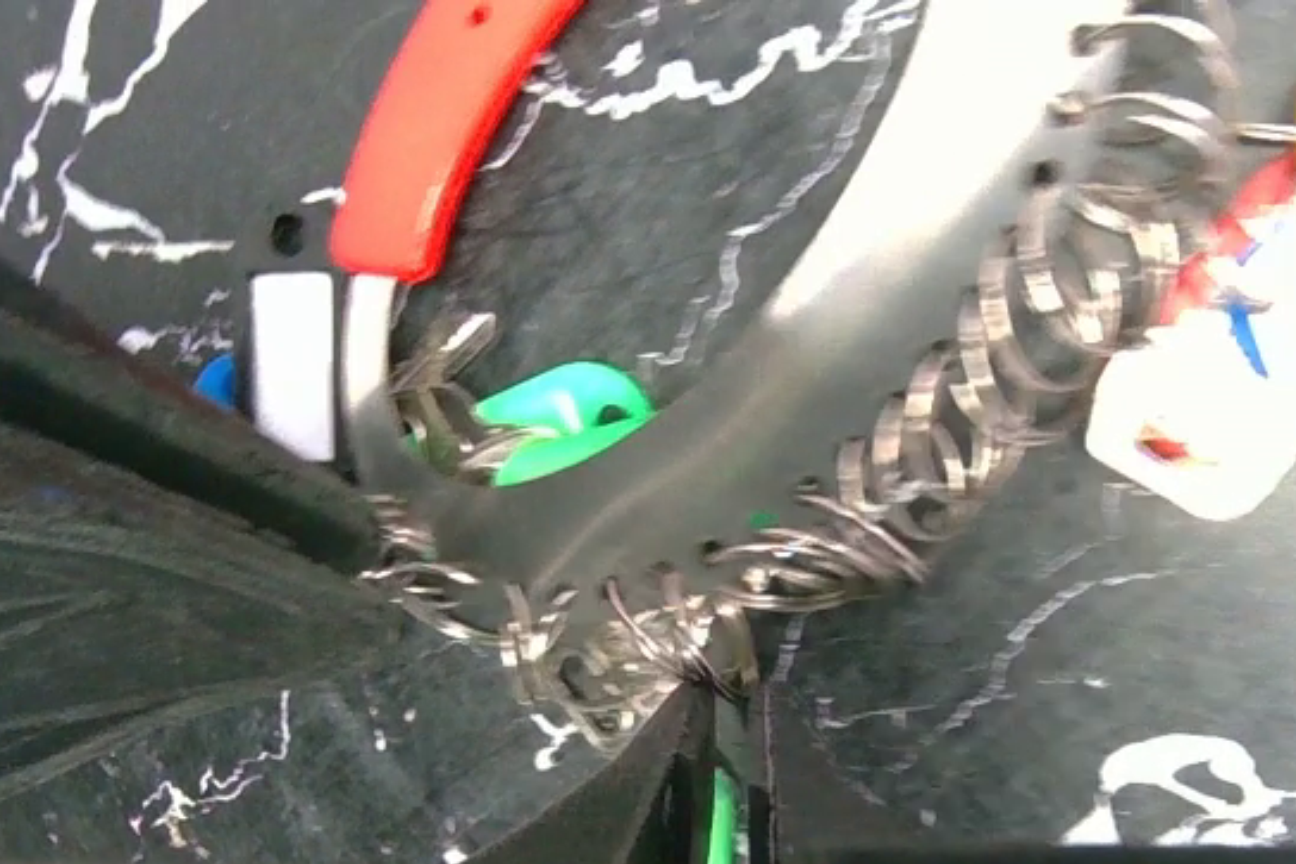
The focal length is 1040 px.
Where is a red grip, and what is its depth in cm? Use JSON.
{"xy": [472, 46], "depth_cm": 14.4}
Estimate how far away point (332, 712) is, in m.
0.18
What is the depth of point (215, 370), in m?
0.17
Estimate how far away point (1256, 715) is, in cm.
14.5
